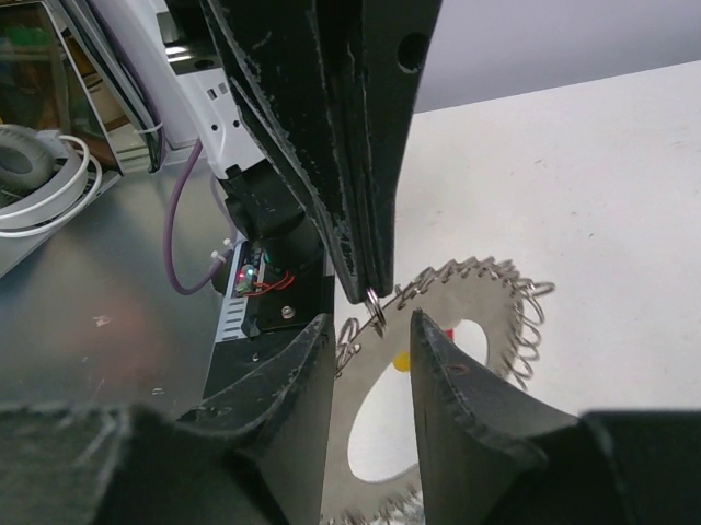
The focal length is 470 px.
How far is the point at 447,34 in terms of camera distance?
664mm

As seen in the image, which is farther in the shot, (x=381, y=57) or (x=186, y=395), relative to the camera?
(x=186, y=395)

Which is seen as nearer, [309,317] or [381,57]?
[381,57]

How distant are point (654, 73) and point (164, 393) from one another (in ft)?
2.400

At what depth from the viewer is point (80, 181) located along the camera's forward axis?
0.680 metres

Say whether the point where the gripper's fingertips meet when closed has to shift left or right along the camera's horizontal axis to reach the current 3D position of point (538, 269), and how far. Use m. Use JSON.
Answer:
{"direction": "right", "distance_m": 0.179}

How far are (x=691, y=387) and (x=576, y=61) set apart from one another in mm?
526

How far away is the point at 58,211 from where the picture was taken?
0.668 meters

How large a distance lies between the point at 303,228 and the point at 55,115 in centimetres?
53.1

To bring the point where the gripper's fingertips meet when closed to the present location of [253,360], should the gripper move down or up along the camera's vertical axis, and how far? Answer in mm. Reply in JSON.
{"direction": "down", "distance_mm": 77}

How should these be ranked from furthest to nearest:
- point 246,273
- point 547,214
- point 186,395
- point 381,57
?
1. point 246,273
2. point 547,214
3. point 186,395
4. point 381,57

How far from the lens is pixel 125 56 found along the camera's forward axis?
2.307 feet

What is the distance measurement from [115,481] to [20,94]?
0.947m

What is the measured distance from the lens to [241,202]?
44.7cm

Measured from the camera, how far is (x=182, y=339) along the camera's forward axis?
510 mm

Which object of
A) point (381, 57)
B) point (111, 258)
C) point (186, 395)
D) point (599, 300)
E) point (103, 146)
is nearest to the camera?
point (381, 57)

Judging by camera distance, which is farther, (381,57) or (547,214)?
(547,214)

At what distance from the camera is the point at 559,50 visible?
0.674 metres

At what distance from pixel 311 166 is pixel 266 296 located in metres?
0.406

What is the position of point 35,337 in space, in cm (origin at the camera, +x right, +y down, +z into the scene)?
(-36.6, 8.8, 56.7)

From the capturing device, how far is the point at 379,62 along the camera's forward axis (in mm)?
105

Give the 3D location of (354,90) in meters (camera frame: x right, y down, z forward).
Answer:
(0.001, -0.040, 0.111)

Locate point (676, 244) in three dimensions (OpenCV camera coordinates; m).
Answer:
(0.315, -0.017, 0.437)

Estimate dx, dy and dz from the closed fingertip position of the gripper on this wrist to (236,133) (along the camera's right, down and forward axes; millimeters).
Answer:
(-108, -133, 276)

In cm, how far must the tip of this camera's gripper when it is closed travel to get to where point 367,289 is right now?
1.1

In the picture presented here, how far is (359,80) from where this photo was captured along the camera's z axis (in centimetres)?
10.9

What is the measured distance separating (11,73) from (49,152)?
0.149 metres
